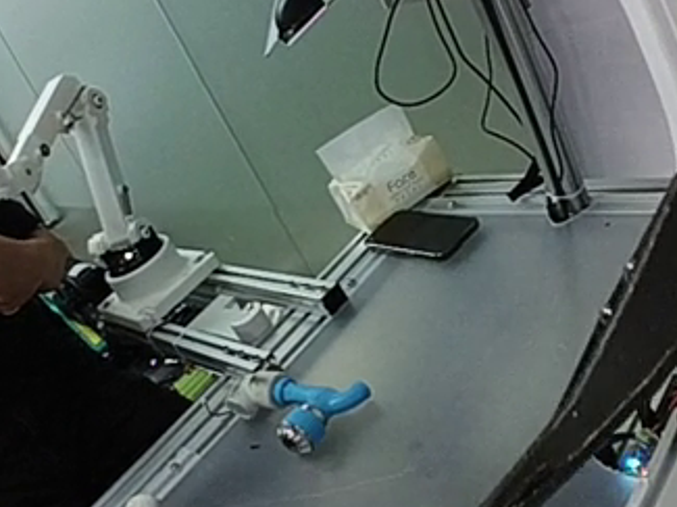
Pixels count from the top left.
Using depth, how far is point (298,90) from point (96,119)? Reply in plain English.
The straight-line distance between point (298,90) and point (96,119) is 67.8 cm.

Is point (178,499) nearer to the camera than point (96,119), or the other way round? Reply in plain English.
Of point (96,119) and point (178,499), the one in front from the camera's view is point (178,499).

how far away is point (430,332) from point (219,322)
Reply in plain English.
The straight-line distance between point (219,322) and point (430,332) is 30.6 cm.

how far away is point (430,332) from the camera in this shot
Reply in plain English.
In camera coordinates, point (430,332) has a depth of 71.3 cm.

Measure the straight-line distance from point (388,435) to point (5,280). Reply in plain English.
The 3D distance between point (388,435) and point (5,280) comes to 54.5 cm.

